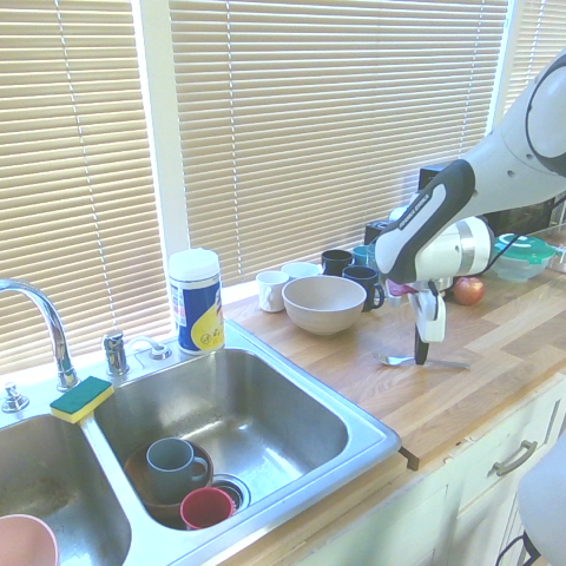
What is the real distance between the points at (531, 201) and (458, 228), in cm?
16.5
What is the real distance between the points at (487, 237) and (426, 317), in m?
0.167
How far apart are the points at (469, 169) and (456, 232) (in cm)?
17.2
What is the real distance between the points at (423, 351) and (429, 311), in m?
0.149
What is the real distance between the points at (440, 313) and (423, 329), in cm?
3.9
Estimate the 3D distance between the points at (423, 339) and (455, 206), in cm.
30.5
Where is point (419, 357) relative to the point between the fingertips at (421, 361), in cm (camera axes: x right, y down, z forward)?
-1.1, -0.9, -1.5
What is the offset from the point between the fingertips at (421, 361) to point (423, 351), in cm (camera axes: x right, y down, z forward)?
-0.6, -2.3, -2.5
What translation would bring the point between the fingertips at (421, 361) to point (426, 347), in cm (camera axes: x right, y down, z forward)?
-0.5, -3.3, -3.2
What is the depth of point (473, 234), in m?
0.709
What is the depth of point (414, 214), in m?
0.656
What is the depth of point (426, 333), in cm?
80.7
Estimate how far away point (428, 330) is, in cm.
80.4
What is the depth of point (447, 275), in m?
0.734
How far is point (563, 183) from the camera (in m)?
0.512
